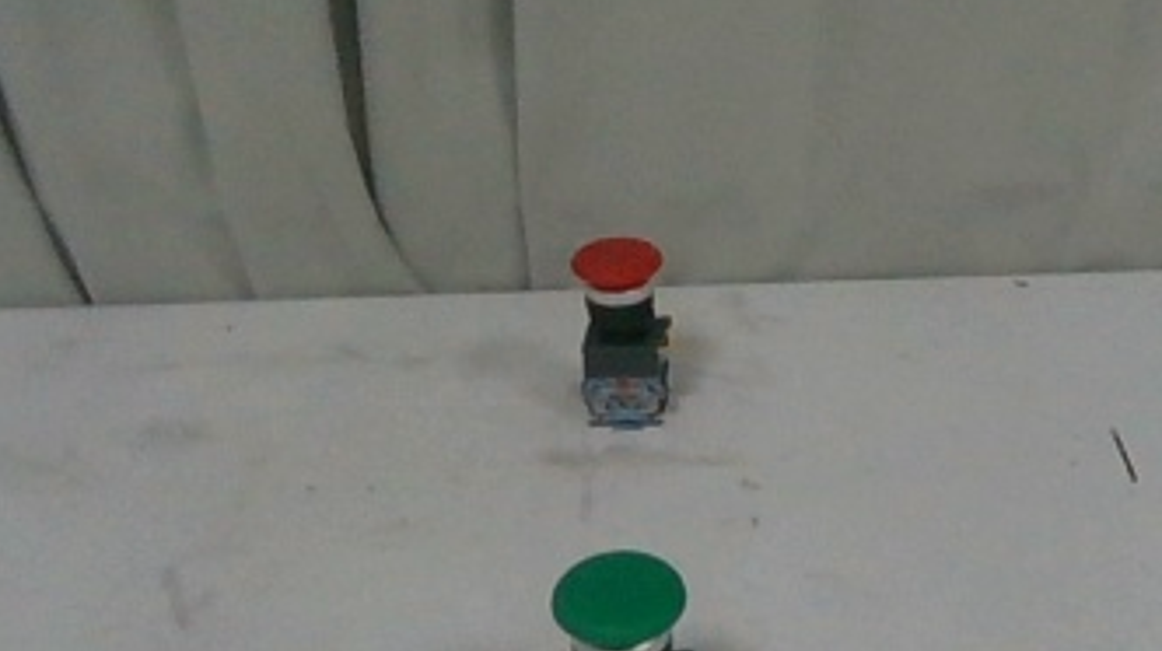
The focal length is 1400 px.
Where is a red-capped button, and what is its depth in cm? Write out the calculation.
Position in the image: (607, 264)
Opposite edges: (572, 266), (659, 266)
Size in pixels = 659 - 572 = 87 px
Real size ≈ 3.7 cm
Distance from the camera = focal length * real size / size in pixels = 1400 * 3.7 / 87 = 59.5 cm
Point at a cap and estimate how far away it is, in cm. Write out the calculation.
Position in the image: (624, 596)
Opposite edges: (554, 609), (680, 609)
Size in pixels = 680 - 554 = 126 px
Real size ≈ 3.6 cm
Distance from the camera = focal length * real size / size in pixels = 1400 * 3.6 / 126 = 40.0 cm
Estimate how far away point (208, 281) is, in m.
0.713
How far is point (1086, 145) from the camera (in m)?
0.672
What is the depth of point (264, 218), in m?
0.684
